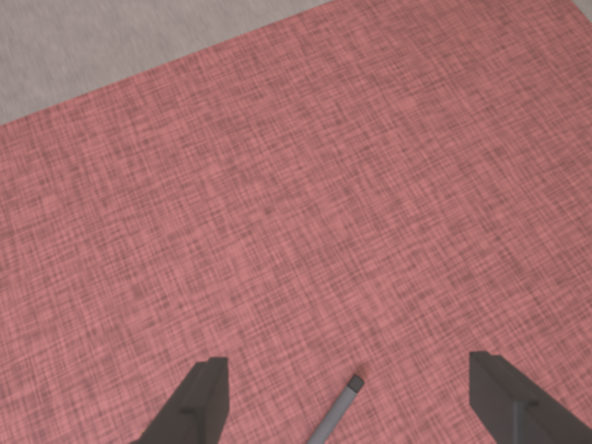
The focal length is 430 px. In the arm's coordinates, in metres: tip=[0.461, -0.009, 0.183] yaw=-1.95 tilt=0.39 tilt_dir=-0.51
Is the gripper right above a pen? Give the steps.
Pen: pixel (337, 411)
Going straight down, the gripper lands at: (314, 365)
Gap right in the image ≈ 0.014 m
Gap up in the image ≈ -0.029 m
Image right, in the arm's axes = (cos(yaw), sin(yaw)) = (cos(-1.95), sin(-1.95)) = (-0.370, -0.929)
Image up, in the arm's axes = (-sin(yaw), cos(yaw)) = (0.929, -0.370)
Move = gap right × image right + gap up × image up = 0.014 × (-0.370, -0.929) + (-0.029) × (0.929, -0.370) = (-0.032, -0.002) m
Target = tip + move = (0.461, -0.009) + (-0.032, -0.002) = (0.429, -0.011) m
Length of the move = √((-0.032)² + (-0.002)²) = 0.032 m
Lined up (within 0.02 m)? 0.032 ≥ 0.02, so no
